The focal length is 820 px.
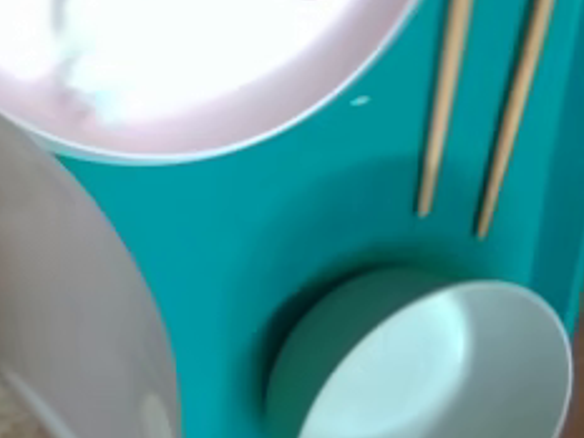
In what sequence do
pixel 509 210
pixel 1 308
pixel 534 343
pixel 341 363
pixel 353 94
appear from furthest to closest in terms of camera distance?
1. pixel 509 210
2. pixel 534 343
3. pixel 353 94
4. pixel 341 363
5. pixel 1 308

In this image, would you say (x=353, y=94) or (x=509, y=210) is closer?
(x=353, y=94)

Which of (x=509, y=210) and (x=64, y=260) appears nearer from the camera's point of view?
(x=64, y=260)

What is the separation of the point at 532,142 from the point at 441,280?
7.9 cm

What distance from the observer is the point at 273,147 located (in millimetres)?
283

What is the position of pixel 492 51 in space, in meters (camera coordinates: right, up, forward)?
(0.071, 0.060, 0.313)

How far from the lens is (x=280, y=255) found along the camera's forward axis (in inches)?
11.74

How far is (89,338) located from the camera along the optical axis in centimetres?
7.5

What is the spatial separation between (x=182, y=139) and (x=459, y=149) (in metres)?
0.118

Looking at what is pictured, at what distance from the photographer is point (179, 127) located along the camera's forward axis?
0.253 metres

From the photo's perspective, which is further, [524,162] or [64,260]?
[524,162]

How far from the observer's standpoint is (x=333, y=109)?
28.9cm

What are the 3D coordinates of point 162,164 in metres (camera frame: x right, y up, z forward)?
(-0.043, 0.018, 0.266)

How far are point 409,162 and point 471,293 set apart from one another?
0.053m

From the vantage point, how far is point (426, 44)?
0.298m

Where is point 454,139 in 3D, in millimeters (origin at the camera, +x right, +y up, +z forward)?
(59, 29, 318)

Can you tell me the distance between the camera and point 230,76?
260 millimetres

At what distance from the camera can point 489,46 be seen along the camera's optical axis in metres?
0.312

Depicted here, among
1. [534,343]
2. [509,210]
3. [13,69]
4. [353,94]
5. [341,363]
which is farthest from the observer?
[509,210]

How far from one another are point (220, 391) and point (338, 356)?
0.192 feet

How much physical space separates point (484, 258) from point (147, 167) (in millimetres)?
152

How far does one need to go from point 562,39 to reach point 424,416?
0.159m

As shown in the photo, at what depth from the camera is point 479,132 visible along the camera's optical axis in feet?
1.059
